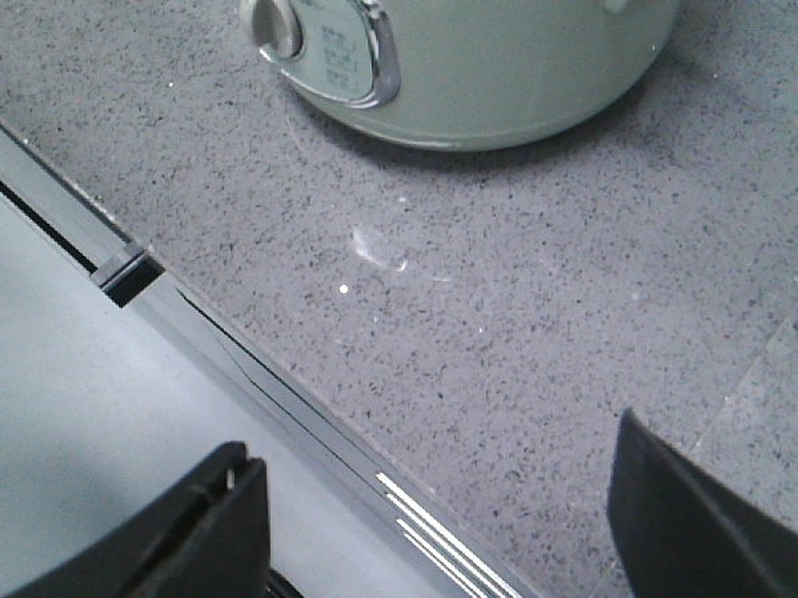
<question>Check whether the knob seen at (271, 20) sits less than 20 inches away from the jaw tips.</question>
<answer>yes</answer>
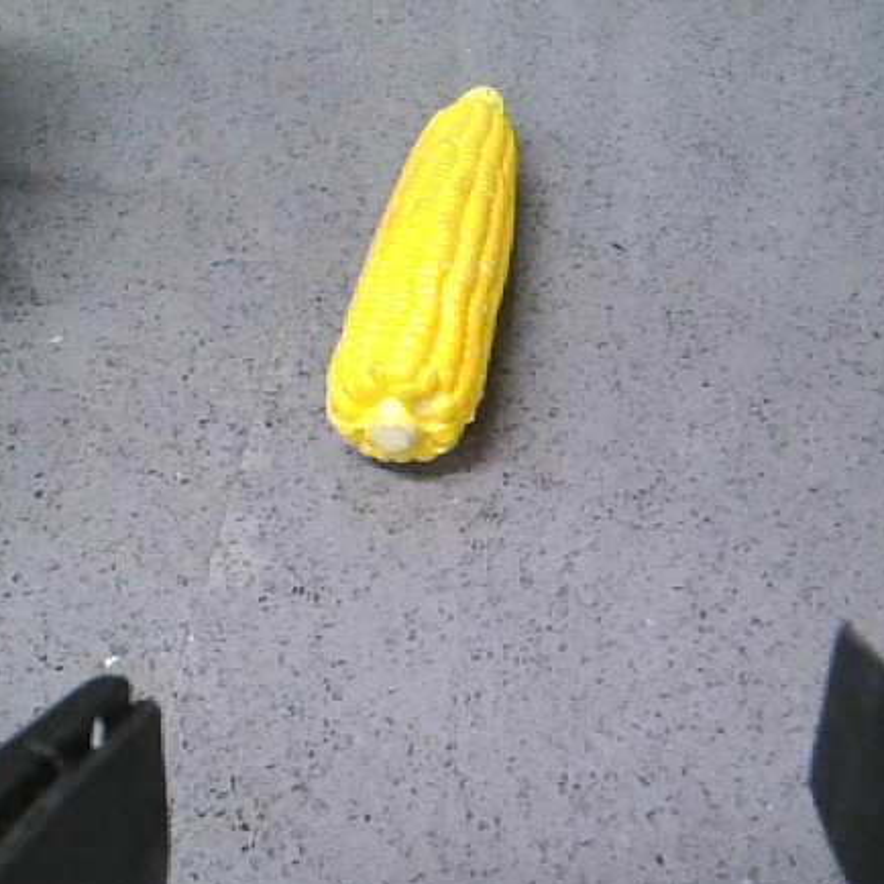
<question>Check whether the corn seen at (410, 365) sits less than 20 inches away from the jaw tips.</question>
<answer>yes</answer>
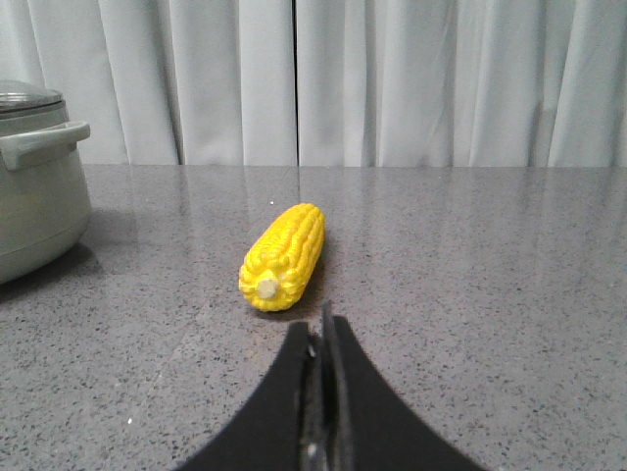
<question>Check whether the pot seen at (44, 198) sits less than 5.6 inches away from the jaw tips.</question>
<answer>no</answer>
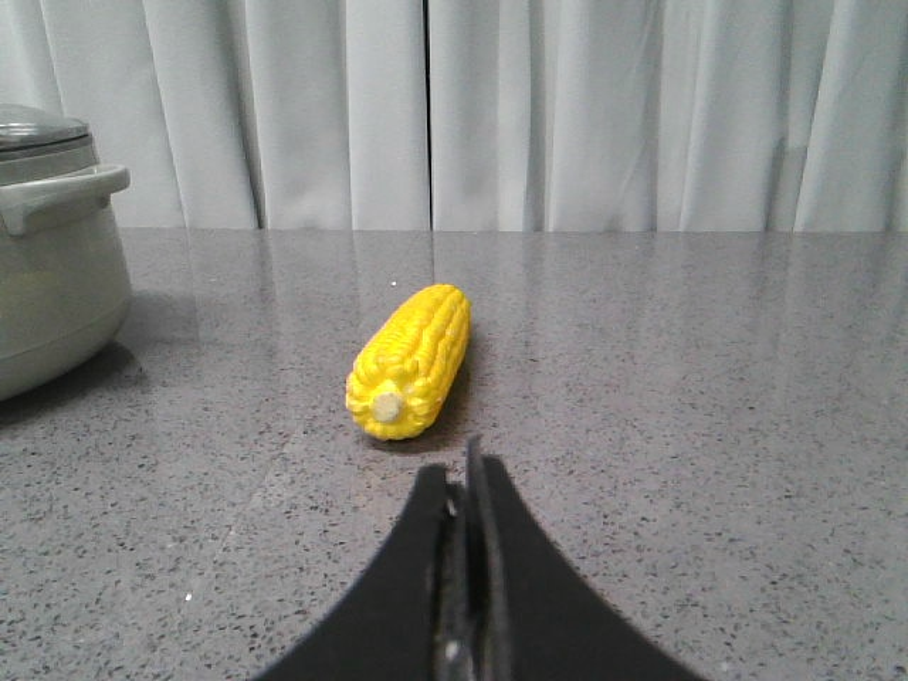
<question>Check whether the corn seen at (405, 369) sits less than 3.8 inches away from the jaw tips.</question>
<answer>no</answer>
